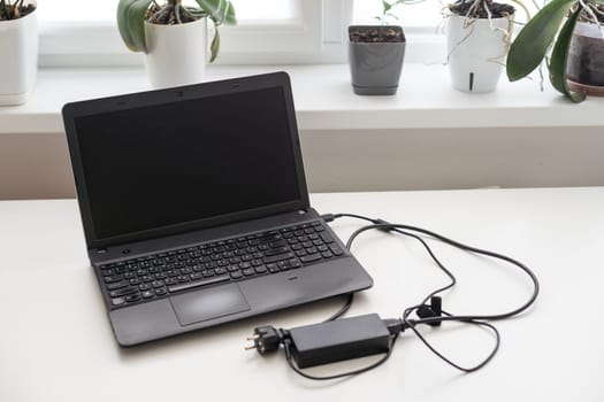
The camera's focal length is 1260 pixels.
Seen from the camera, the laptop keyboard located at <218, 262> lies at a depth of 1.90 m.
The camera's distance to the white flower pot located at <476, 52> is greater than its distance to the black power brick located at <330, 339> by 0.50 m.
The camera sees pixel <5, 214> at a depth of 2.08 m.
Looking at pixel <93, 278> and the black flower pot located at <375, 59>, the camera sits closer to pixel <93, 278>.
